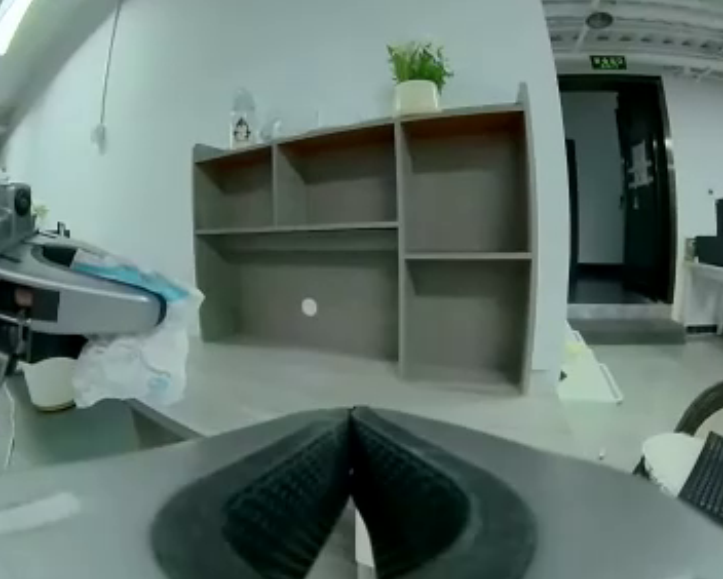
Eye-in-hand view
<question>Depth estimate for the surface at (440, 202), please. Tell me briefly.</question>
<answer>Maybe 70.0 centimeters.</answer>
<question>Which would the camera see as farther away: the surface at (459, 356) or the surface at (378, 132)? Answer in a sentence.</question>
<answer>The more distant is the surface at (459, 356).</answer>
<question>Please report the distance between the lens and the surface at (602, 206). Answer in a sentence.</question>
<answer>The depth is 325.9 centimeters.</answer>
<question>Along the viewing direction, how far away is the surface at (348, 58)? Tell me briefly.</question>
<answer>Approximately 69.4 centimeters.</answer>
